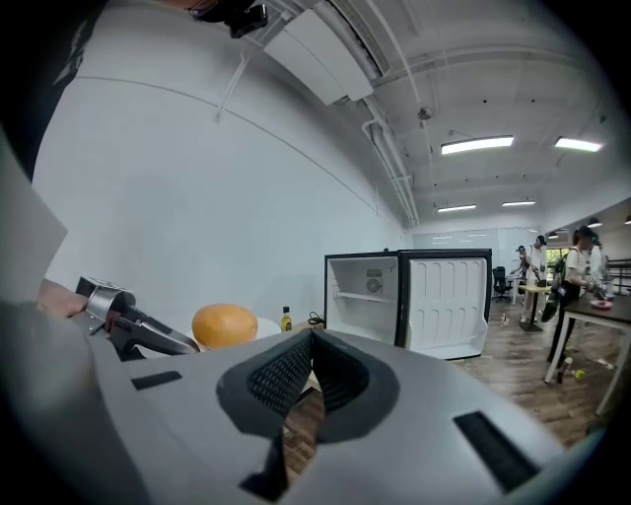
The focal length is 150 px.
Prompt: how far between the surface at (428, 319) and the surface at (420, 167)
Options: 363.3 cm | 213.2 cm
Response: 363.3 cm

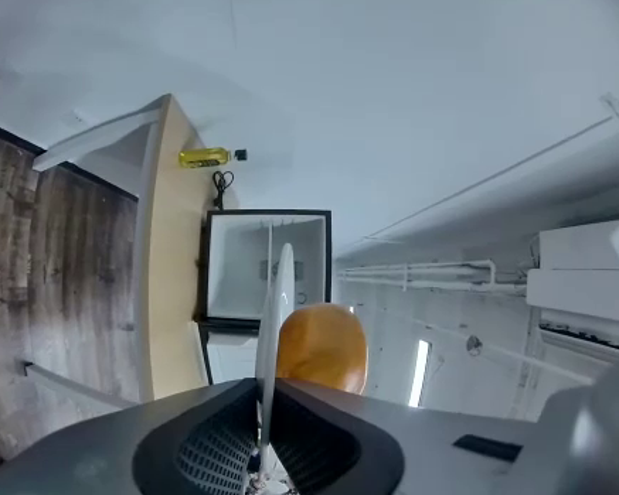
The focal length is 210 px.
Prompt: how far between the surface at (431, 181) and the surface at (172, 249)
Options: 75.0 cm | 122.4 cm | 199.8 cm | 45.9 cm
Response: 122.4 cm

